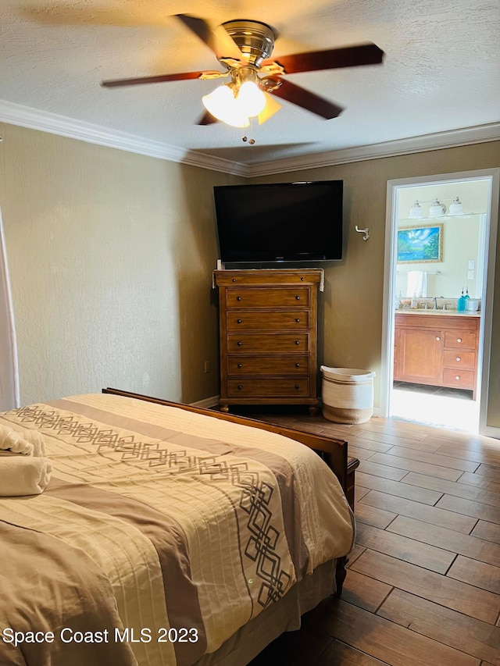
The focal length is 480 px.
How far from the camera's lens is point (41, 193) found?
3301 millimetres

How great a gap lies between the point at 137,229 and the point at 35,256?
93 cm

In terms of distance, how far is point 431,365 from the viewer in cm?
548

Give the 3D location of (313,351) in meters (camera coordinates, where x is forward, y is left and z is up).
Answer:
(4.45, -0.60, -0.18)

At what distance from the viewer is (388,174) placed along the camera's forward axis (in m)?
4.23

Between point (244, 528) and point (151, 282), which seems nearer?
point (244, 528)

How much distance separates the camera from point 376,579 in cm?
210

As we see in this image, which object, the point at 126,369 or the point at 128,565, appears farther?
the point at 126,369

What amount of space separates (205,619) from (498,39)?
2623 millimetres

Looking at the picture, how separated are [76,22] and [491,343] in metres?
3.52

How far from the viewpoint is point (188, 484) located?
1.46 meters

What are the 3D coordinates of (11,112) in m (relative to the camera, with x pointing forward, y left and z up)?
(3.05, 1.53, 1.42)

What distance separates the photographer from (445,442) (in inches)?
150

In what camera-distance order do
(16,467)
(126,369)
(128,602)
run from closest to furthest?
(128,602), (16,467), (126,369)

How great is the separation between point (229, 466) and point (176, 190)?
129 inches

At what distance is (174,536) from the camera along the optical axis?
122 centimetres

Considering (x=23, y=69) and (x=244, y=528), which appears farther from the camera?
(x=23, y=69)

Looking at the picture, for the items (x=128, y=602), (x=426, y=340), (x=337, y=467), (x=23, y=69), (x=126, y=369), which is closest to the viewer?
(x=128, y=602)

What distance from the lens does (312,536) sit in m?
1.65

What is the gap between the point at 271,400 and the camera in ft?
14.7

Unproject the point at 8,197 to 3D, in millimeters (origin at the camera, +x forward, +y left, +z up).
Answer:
(3119, 1584, 890)

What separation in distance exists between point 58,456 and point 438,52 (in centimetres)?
250

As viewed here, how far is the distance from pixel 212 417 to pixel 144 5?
5.72 ft
